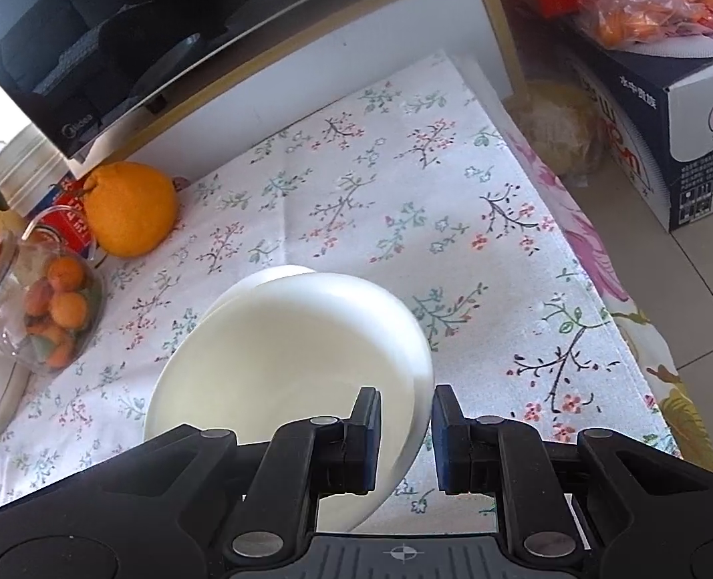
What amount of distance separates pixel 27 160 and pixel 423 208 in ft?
1.410

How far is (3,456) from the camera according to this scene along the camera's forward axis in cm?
44.5

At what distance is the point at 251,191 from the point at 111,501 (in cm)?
42.5

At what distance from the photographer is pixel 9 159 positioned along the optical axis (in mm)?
431

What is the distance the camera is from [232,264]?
419 mm

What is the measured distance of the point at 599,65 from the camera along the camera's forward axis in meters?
0.519

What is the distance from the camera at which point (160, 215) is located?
0.471 m

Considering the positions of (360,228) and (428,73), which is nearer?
(360,228)

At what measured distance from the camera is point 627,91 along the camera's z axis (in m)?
0.482

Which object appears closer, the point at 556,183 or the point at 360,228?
the point at 556,183

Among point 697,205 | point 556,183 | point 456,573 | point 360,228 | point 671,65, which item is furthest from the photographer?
point 697,205

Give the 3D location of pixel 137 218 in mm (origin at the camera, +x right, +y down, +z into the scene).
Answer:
(-217, -68, 456)

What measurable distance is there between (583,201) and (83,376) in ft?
2.215

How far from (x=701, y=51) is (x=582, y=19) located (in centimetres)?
17.1

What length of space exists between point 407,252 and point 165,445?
0.864 feet

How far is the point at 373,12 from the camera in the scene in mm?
442

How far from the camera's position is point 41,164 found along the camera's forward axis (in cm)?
46.0

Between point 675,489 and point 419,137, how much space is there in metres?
0.369

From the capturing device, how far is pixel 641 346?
9.02 inches

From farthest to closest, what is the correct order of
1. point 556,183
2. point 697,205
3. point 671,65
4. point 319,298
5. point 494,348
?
point 697,205 > point 671,65 > point 556,183 > point 494,348 > point 319,298

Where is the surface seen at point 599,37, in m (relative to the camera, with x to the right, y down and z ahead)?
(0.278, -0.297, 0.478)

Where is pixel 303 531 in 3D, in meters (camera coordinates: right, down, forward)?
(-0.008, 0.033, 0.062)

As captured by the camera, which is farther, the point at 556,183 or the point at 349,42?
the point at 349,42
